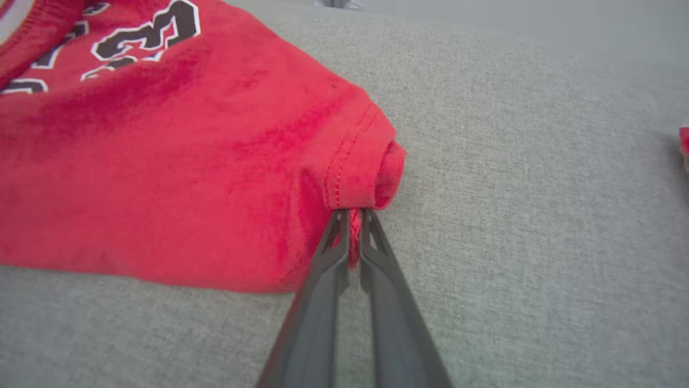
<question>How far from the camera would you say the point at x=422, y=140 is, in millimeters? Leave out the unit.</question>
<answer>144</answer>
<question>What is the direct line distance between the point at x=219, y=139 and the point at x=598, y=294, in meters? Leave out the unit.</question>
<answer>0.185</answer>
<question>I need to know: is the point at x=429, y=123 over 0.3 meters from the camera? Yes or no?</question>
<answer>No</answer>
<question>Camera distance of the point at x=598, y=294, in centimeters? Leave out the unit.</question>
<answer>10.7</answer>
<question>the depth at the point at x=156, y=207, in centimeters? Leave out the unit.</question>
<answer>11.9</answer>
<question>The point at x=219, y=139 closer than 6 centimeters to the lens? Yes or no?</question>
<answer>No</answer>
